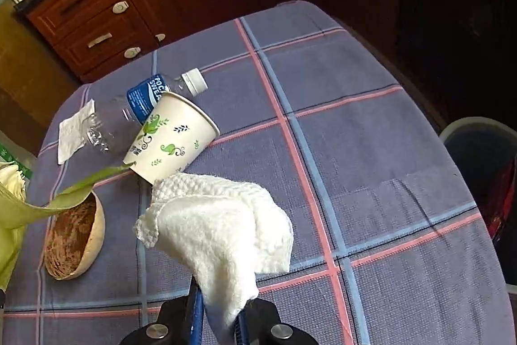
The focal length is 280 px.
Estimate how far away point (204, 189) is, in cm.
12.3
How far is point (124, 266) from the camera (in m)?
0.266
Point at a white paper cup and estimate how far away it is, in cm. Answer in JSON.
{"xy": [177, 129], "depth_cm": 24.7}
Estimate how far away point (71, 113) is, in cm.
48.6
